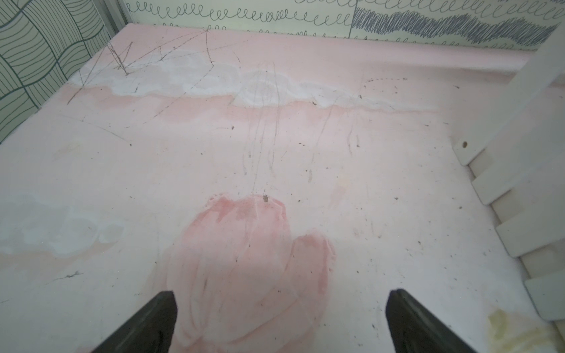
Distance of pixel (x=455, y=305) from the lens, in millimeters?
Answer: Maybe 143 millimeters.
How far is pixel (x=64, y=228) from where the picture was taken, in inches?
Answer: It's about 6.5 inches away.
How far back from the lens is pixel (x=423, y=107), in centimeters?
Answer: That's 25.6 centimeters.
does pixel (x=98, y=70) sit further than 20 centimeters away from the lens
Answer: yes
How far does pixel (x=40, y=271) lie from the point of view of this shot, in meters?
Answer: It's roughly 0.147 meters from the lens.
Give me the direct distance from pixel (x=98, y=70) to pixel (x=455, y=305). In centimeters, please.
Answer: roughly 41.7 centimeters
